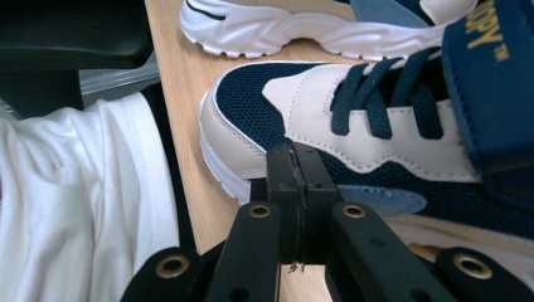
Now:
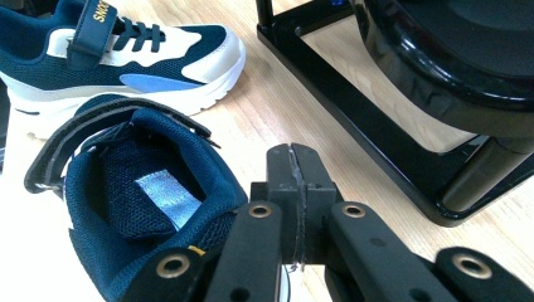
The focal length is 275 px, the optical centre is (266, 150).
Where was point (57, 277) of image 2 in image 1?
hidden
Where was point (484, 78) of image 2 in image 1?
out of view
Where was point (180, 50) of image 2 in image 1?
out of view
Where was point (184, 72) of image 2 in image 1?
[422, 2]
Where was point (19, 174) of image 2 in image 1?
[181, 90]
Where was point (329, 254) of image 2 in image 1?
on the gripper
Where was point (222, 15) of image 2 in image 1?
out of view
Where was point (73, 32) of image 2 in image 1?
out of view
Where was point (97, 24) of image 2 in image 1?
out of view
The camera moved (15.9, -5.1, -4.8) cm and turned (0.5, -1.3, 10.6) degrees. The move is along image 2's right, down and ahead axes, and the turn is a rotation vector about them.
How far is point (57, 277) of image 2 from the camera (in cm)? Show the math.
Match in image 1: hidden, so can't triangulate
Estimated depth ≈ 18.5 cm
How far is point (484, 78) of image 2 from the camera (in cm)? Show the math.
Match in image 1: out of view, so can't triangulate
Estimated depth ≈ 10.1 cm
